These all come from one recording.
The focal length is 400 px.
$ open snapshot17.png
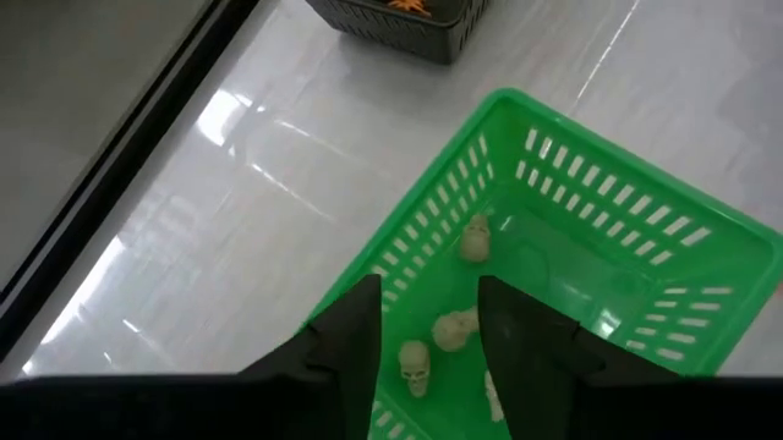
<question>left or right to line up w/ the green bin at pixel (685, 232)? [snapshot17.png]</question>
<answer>For the green bin at pixel (685, 232), it's right.</answer>
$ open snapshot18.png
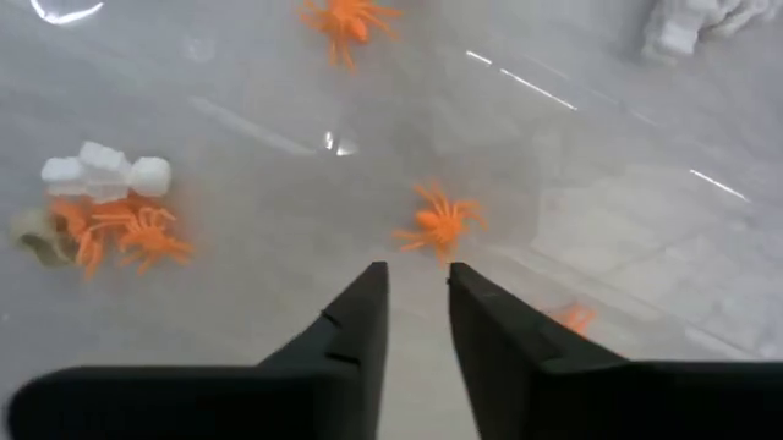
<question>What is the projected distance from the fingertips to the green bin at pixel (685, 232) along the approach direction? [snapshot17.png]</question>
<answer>The green bin at pixel (685, 232) is 3.6 cm ahead.</answer>
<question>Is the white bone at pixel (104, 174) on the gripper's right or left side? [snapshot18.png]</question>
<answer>From what I can see, left.</answer>
